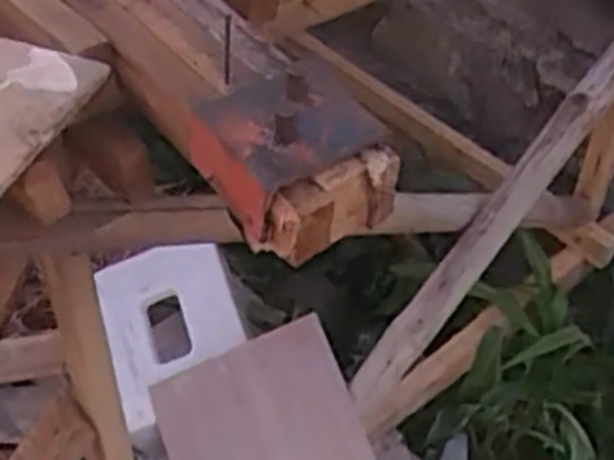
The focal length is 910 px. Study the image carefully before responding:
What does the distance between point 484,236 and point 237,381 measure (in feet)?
1.389

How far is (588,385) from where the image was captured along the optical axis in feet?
5.789

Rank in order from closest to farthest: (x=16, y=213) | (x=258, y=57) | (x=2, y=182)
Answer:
(x=2, y=182), (x=258, y=57), (x=16, y=213)

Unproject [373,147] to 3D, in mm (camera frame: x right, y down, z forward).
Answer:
(42, -53, 587)

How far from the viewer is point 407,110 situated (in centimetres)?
184.8

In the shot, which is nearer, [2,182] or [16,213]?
[2,182]

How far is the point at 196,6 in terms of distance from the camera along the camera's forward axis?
2.217 feet

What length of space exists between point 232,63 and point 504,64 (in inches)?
48.04

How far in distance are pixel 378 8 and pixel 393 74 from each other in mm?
155

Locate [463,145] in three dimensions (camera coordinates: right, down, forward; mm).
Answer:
(304, -167, 1806)

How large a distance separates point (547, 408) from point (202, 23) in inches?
52.25

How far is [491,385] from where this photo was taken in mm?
1656

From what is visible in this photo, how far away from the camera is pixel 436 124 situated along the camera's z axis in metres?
1.815

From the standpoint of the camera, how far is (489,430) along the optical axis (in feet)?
6.228

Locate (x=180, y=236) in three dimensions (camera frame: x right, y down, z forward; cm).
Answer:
(-12.8, 0.6, 91.8)

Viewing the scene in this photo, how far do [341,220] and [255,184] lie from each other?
2.62 inches

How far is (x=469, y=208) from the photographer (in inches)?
51.41

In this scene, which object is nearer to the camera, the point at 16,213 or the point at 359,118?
the point at 359,118

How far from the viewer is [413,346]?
1.318m

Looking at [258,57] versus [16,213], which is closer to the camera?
[258,57]

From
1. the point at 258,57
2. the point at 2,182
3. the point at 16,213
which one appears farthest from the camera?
the point at 16,213

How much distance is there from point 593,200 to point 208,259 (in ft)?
2.338

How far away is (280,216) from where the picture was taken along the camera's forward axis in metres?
0.557
